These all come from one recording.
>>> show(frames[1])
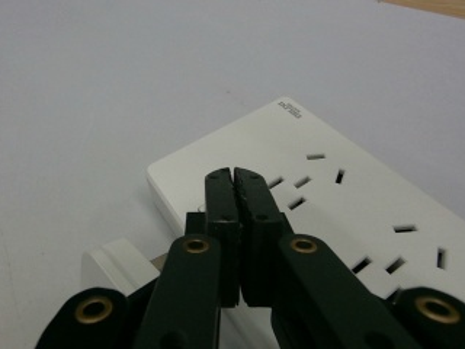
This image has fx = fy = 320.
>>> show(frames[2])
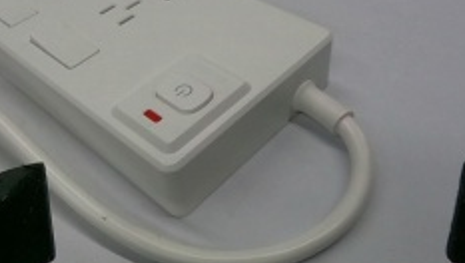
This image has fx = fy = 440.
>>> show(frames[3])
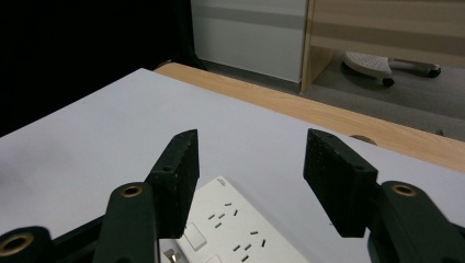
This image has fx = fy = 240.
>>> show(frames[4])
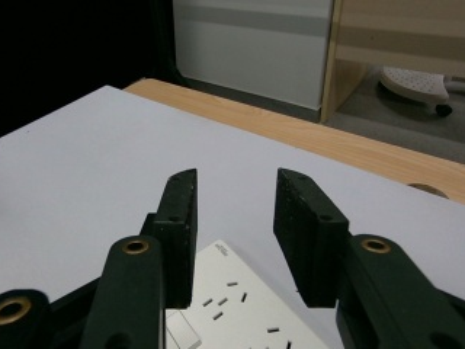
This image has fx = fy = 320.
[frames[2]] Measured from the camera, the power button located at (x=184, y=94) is 0.140 m away.
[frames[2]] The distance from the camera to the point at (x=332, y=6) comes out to 0.219 m.
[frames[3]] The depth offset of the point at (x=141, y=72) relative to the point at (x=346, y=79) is -1.017 m.
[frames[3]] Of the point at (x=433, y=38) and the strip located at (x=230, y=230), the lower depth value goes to the strip located at (x=230, y=230).
